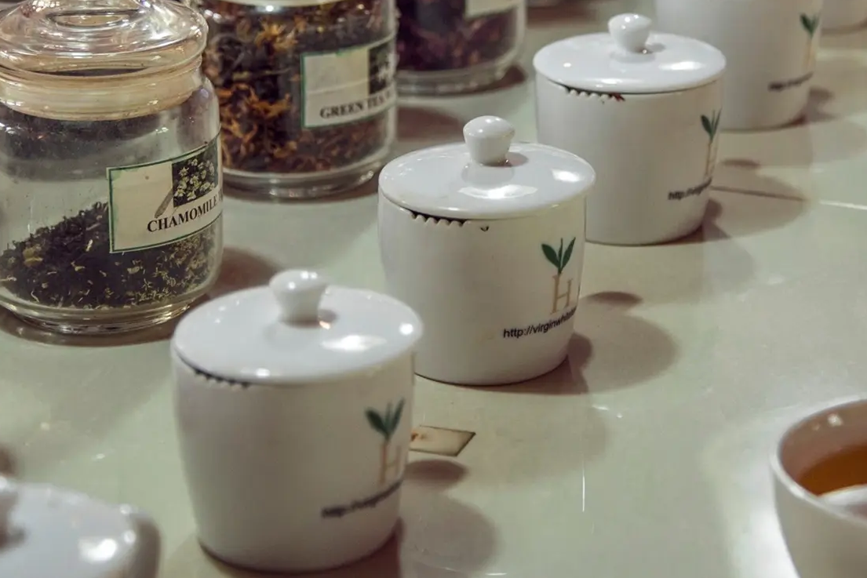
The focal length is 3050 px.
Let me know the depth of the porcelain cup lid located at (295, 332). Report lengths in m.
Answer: The depth is 0.772 m.
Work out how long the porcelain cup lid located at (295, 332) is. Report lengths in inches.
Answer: Looks like 2.5 in.
